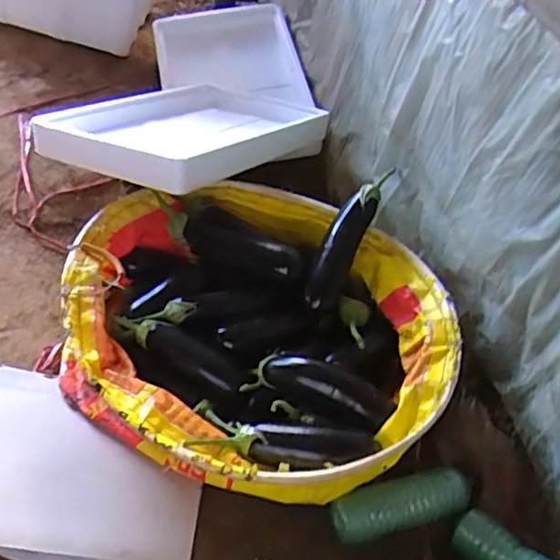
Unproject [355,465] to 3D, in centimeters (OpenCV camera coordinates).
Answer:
(10.2, 25.2, 81.5)

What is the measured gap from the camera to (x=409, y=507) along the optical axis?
36.07 inches

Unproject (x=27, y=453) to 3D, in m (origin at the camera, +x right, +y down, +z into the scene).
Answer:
(-0.377, 0.259, 0.889)

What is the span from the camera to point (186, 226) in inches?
41.99

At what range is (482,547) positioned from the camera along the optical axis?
0.89 meters

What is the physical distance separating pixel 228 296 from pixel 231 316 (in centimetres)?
3.7

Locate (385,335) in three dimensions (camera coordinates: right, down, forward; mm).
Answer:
(183, 95, 1035)

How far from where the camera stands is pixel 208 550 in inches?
34.34

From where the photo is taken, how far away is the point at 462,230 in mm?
992

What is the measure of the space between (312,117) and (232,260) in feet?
1.48

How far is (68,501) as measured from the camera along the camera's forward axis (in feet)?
2.80

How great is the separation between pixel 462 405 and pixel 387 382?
0.431 feet

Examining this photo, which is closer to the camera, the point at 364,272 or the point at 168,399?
the point at 168,399

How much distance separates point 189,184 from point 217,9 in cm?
86.0

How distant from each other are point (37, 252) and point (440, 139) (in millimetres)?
805

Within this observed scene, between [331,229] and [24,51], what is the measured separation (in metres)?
0.99

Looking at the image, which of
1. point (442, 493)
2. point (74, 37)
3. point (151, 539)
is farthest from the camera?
point (74, 37)

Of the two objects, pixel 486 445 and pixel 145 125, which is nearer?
pixel 486 445

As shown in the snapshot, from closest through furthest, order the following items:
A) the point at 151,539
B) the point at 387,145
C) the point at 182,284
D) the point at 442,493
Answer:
1. the point at 151,539
2. the point at 442,493
3. the point at 182,284
4. the point at 387,145

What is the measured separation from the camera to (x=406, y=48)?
44.32 inches

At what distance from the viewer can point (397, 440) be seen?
836 mm

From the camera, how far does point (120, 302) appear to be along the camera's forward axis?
1079mm

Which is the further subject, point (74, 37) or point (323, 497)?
point (74, 37)
